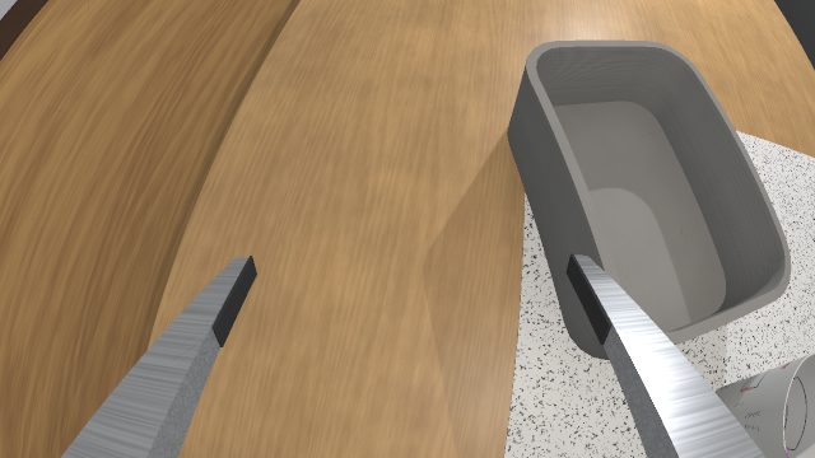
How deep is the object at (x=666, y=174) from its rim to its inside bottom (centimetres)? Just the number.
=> 7
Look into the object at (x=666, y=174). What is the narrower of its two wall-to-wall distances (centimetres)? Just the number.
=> 14
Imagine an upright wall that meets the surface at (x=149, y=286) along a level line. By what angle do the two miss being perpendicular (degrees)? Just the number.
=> 90
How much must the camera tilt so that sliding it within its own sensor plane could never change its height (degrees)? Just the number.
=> 23
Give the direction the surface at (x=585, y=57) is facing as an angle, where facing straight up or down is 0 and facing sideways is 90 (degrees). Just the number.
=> 90
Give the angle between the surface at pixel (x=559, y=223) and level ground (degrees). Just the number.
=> 90
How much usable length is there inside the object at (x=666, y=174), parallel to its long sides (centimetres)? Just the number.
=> 20
